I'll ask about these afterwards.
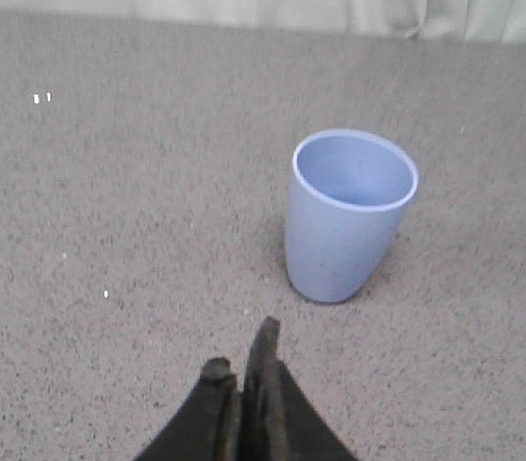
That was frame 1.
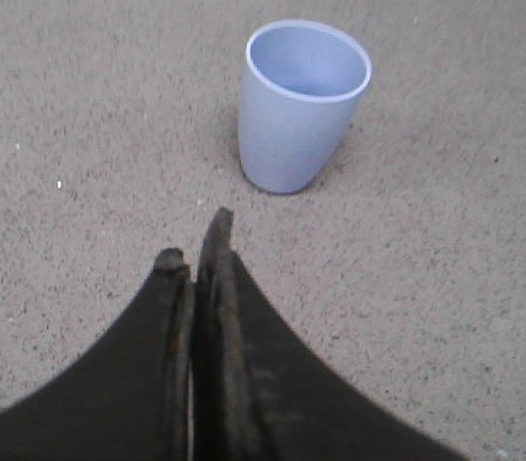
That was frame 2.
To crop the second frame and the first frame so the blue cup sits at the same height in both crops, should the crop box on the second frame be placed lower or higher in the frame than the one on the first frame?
higher
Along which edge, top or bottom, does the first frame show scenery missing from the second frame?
top
